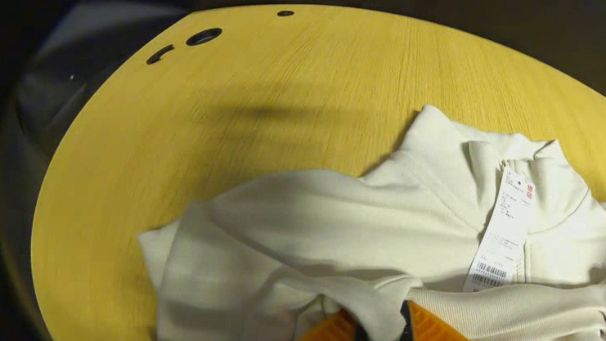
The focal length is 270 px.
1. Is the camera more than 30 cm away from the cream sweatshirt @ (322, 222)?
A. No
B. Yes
A.
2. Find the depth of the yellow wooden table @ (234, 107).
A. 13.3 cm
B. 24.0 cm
B.
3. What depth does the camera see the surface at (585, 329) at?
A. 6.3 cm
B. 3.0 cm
A.
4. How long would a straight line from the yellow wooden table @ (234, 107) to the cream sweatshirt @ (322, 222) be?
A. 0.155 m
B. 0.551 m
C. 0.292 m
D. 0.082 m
A.
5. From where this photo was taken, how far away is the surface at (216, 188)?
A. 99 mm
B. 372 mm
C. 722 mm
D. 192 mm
D.
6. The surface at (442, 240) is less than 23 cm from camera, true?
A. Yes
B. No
A.
